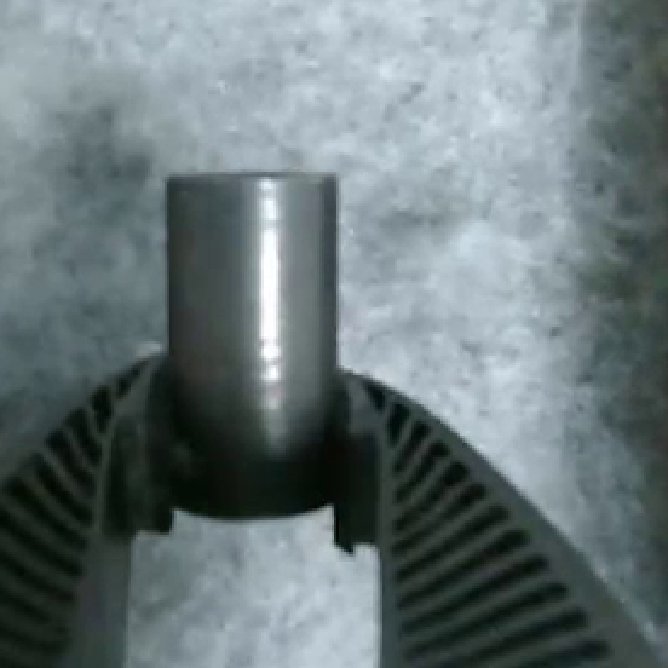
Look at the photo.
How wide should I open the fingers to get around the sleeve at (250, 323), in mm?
18 millimetres.
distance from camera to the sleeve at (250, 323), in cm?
11.6 centimetres.
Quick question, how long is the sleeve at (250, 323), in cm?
3.7 centimetres.
